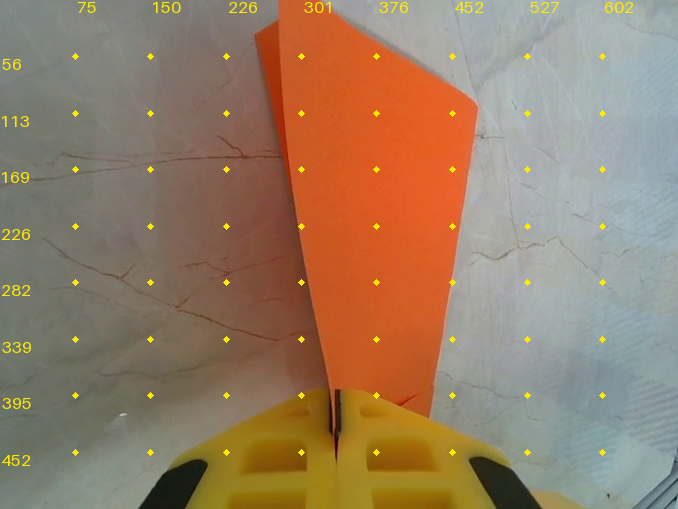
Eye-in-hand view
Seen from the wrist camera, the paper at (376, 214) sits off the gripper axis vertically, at 3 cm up.
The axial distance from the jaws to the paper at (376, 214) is 5 cm.
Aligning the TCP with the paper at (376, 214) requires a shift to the right.
